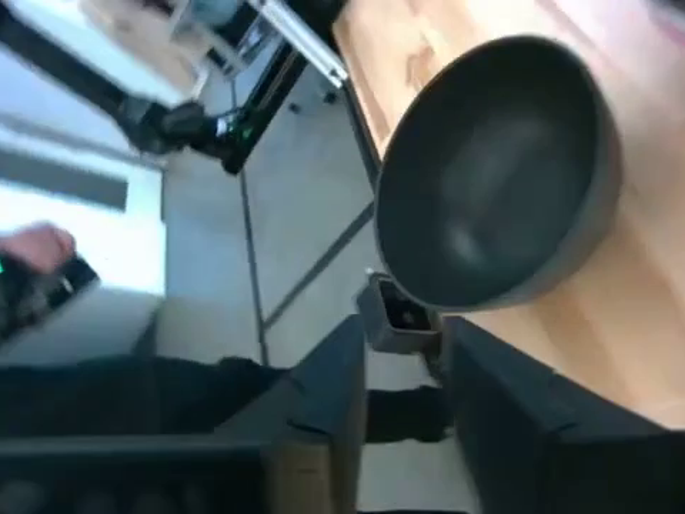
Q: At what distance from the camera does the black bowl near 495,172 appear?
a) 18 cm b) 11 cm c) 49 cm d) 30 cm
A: d
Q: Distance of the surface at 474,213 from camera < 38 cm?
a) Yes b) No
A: a
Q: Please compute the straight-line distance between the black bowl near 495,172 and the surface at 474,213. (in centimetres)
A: 3 cm.
